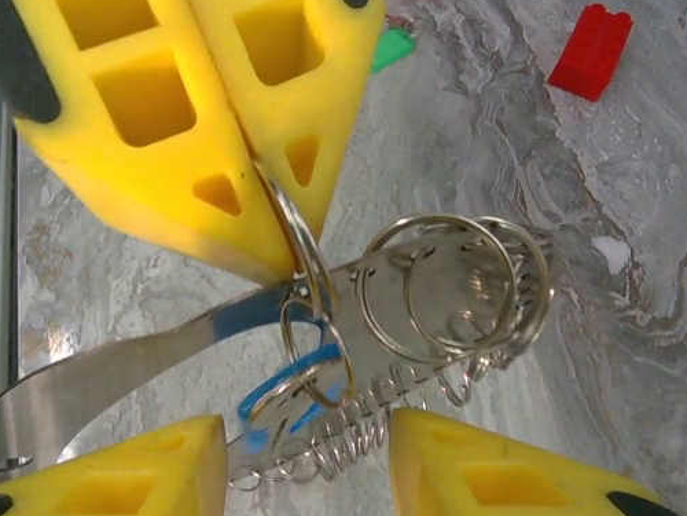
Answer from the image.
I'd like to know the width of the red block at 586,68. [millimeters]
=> 32 mm
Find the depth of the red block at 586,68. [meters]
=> 0.317 m
